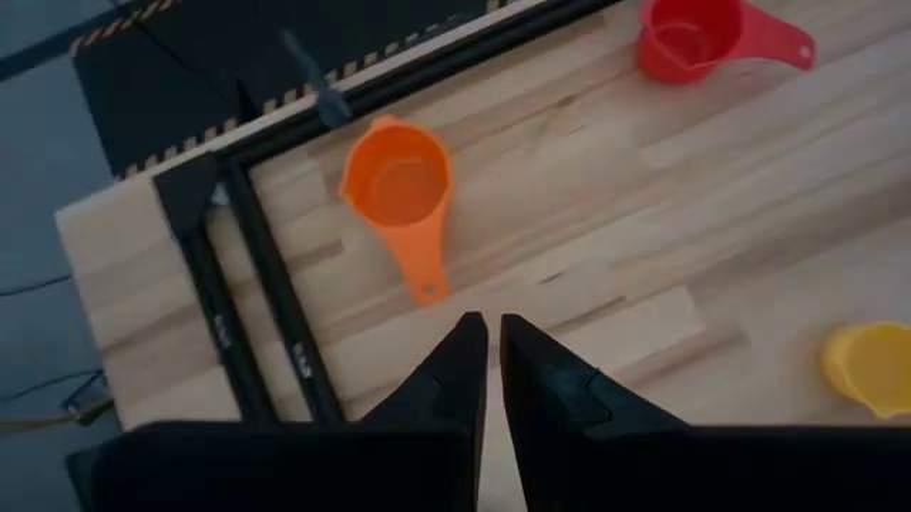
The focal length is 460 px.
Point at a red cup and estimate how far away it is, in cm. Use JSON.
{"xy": [701, 33], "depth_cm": 39.1}
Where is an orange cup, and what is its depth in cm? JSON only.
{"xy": [396, 182], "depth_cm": 40.7}
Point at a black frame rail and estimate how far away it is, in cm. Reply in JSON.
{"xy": [188, 184], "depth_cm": 39.7}
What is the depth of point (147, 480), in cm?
3.6
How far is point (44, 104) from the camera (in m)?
1.393
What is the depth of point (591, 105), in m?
0.404
